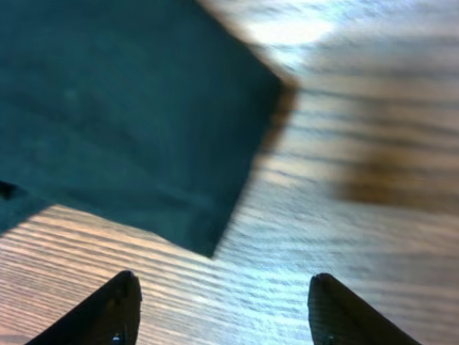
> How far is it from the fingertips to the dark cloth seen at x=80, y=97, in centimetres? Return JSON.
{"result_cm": 9.7}
